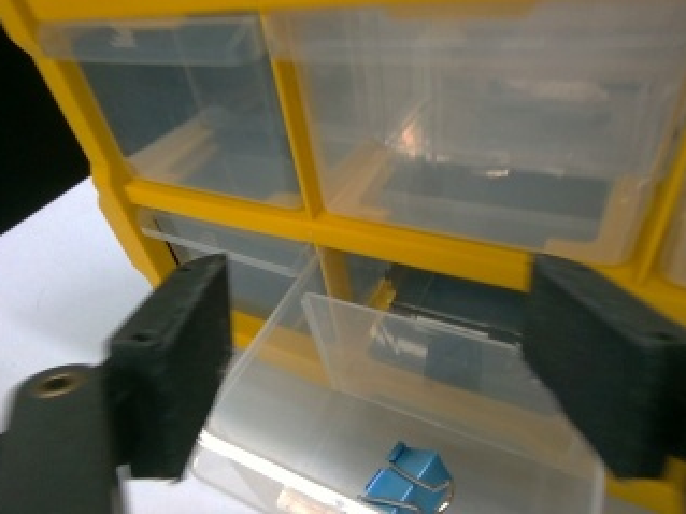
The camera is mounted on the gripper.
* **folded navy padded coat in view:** no
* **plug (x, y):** not in the image
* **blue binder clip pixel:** (407,478)
